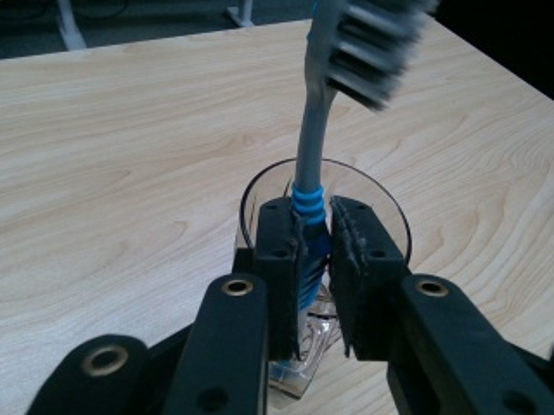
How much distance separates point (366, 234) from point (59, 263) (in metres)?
0.22

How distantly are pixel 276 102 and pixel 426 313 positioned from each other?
33.7 cm

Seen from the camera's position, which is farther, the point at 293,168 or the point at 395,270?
the point at 293,168

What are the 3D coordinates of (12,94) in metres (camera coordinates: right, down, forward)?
(-0.224, -0.096, 0.315)

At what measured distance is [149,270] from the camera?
0.24 meters

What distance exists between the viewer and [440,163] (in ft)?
1.20

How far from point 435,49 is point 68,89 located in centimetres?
46.4

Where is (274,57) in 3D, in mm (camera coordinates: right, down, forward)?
(-3, -171, 429)

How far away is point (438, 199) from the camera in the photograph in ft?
1.10

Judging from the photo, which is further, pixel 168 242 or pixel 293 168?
pixel 168 242

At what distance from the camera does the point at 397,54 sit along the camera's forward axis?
0.248 ft

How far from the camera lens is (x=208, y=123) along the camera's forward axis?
13.37 inches

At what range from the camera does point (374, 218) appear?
9.6cm

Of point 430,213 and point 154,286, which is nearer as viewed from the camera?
point 154,286

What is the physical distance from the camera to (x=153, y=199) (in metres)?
0.28

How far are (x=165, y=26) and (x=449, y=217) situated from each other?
1637mm

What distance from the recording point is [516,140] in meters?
0.42
